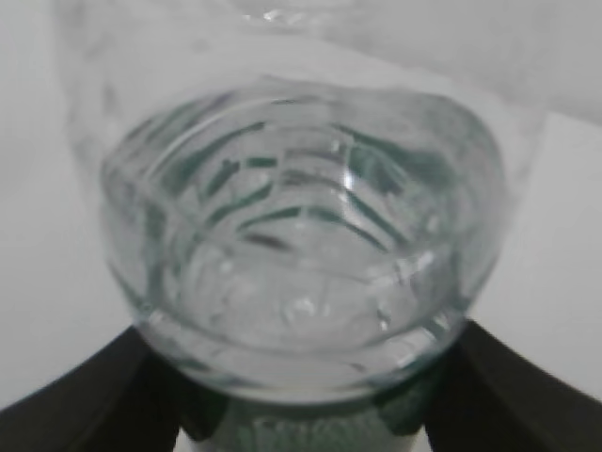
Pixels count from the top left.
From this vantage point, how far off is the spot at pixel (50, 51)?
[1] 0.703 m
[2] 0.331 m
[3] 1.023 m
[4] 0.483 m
2
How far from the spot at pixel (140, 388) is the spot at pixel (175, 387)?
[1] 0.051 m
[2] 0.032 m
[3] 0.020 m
3
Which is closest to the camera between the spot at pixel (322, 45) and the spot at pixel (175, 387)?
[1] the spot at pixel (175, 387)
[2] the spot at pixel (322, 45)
1
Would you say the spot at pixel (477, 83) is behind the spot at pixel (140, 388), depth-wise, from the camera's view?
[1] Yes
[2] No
1
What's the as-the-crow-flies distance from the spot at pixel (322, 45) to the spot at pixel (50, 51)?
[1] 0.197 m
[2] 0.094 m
1
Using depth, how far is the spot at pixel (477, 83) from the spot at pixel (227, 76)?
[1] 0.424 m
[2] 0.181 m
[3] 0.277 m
2
